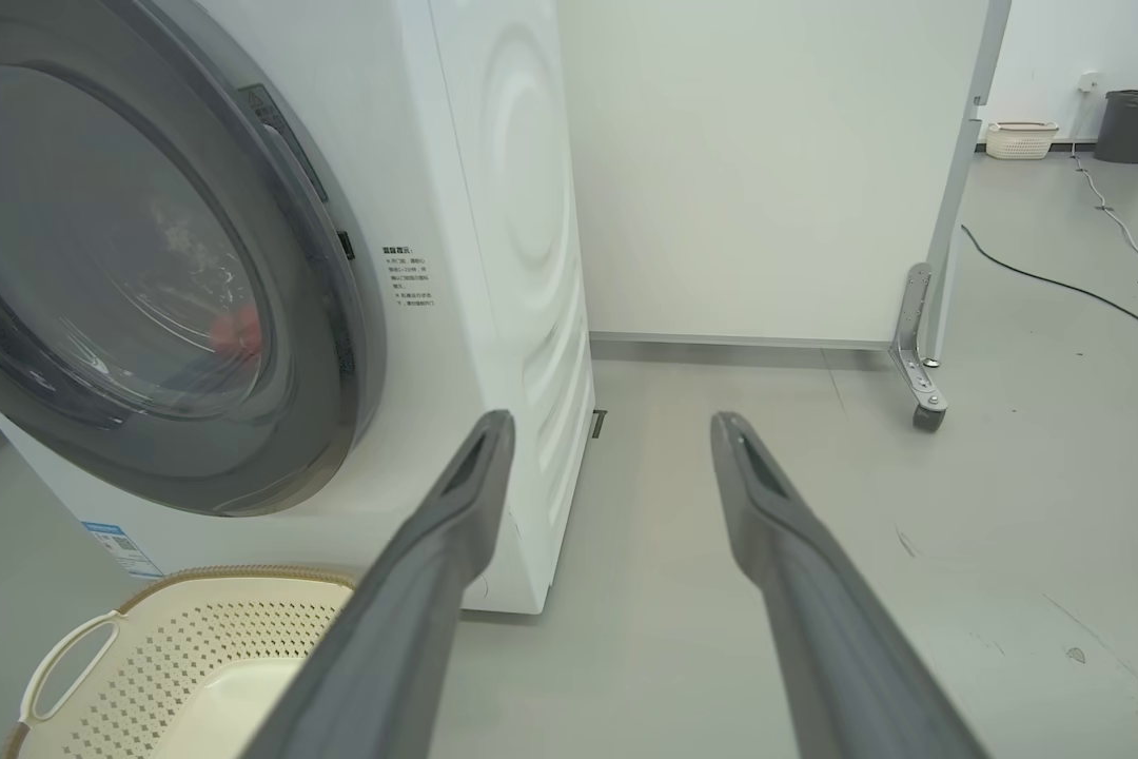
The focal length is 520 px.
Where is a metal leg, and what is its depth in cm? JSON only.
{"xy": [932, 407], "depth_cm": 79.9}
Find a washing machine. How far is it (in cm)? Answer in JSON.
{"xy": [200, 423], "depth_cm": 47.5}
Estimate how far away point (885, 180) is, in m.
0.781
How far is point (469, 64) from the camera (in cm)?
35.3
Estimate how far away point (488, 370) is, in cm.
41.5
